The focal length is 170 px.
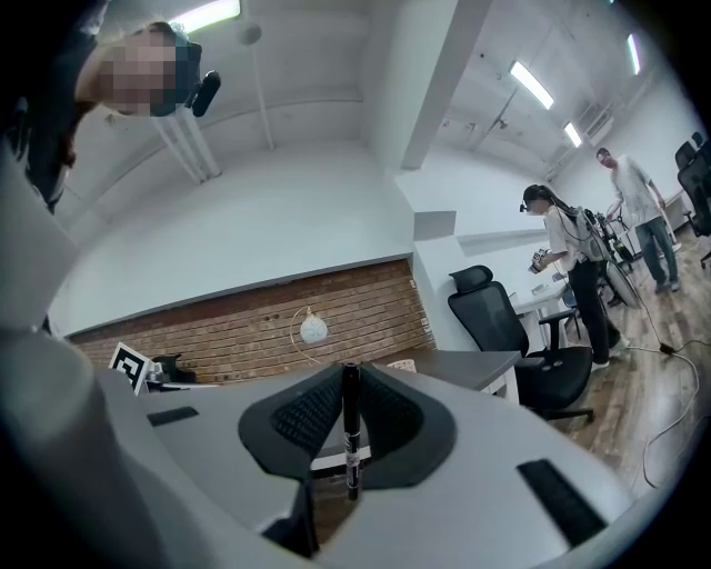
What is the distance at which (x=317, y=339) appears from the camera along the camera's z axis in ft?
2.573

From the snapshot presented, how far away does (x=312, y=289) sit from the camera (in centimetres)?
121.0

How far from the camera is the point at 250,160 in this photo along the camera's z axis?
149.0 centimetres

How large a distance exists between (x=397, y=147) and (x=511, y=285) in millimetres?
1785

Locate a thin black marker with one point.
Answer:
(351, 429)

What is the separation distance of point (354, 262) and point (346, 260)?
0.211 ft

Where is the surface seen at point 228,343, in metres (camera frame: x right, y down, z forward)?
(-0.921, 0.453, 1.002)

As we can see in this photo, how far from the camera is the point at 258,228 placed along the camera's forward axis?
3.904 feet

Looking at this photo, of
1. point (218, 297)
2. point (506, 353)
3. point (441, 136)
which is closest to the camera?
point (506, 353)

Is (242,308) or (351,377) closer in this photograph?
(351,377)

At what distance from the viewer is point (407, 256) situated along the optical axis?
1282 mm

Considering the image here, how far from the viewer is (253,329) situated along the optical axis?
3.489ft

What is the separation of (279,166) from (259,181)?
29.1 centimetres

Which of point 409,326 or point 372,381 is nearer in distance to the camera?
point 372,381

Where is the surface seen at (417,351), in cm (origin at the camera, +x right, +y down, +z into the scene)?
(36.8, 42.1, 92.8)

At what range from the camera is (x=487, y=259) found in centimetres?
150.0

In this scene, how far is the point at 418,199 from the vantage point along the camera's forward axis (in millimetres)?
1149

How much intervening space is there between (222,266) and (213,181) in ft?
3.841
